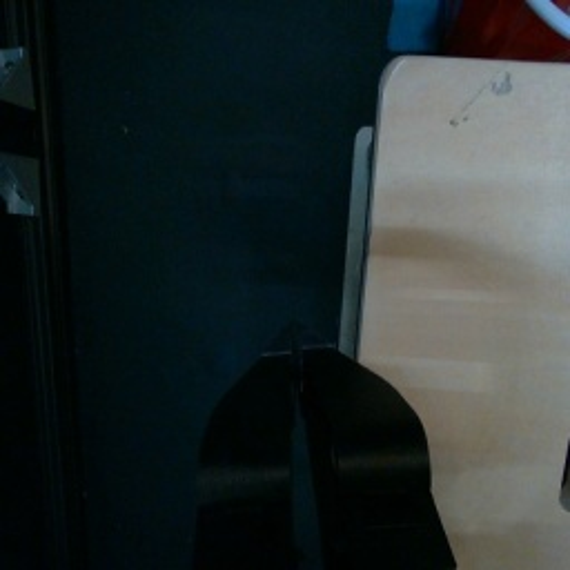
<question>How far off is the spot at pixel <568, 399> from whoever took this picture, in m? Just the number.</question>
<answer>0.125</answer>
